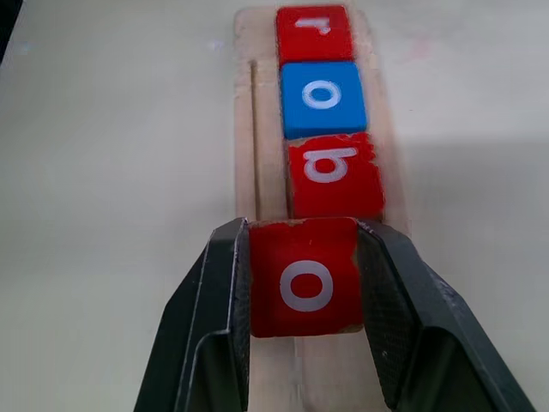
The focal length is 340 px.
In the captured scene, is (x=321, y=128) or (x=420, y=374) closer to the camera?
(x=420, y=374)

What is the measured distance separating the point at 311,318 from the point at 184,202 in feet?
0.219

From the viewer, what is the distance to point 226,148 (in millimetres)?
136

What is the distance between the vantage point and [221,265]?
7.2 cm

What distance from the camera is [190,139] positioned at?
13.8 centimetres

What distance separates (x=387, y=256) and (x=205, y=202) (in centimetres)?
7.6

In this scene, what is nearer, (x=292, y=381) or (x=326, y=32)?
(x=292, y=381)

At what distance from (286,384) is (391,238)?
0.059 metres

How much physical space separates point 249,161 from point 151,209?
0.041 meters

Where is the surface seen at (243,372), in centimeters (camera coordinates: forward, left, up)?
(6.6, 0.5, -3.3)

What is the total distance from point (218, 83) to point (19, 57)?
0.323 feet

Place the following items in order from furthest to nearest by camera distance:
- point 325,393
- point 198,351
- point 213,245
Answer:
point 325,393
point 213,245
point 198,351

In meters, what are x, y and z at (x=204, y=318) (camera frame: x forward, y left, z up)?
(0.060, 0.012, -0.020)

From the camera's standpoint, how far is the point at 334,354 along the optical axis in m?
0.108

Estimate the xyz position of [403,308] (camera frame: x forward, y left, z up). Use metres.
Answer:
(0.062, -0.024, -0.019)

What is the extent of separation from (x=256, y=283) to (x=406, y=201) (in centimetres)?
6.8

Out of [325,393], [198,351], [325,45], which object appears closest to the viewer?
[198,351]

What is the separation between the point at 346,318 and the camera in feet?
0.298

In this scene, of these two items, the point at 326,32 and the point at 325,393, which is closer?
the point at 325,393

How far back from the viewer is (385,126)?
13.7cm

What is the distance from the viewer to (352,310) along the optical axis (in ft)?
0.298

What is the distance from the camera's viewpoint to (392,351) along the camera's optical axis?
66 mm

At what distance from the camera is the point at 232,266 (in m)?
0.071
